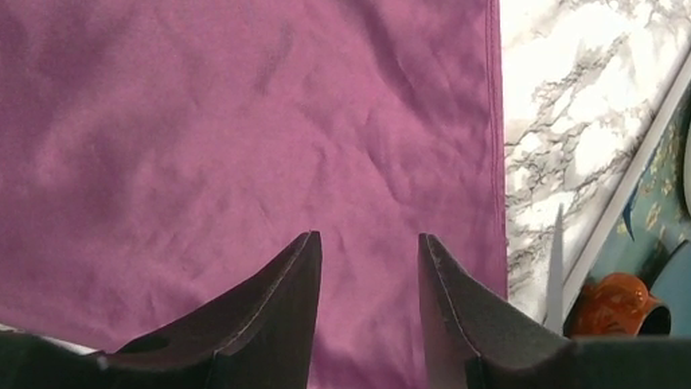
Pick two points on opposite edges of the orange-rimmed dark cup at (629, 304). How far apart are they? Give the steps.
Actual span ≈ 6.5 cm
Edges: (577, 304), (664, 304)
Span in pixels = 664 − 577 = 87 px
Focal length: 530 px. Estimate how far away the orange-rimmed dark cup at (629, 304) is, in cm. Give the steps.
Depth = focal length × actual span / span in pixels = 530 × 6.5 / 87 = 39.6 cm
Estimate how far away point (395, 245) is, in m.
0.303
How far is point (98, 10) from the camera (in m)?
0.186
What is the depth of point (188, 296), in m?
0.228
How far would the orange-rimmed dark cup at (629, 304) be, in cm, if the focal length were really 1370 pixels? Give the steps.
Depth = focal length × actual span / span in pixels = 1370 × 6.5 / 87 = 102.4 cm
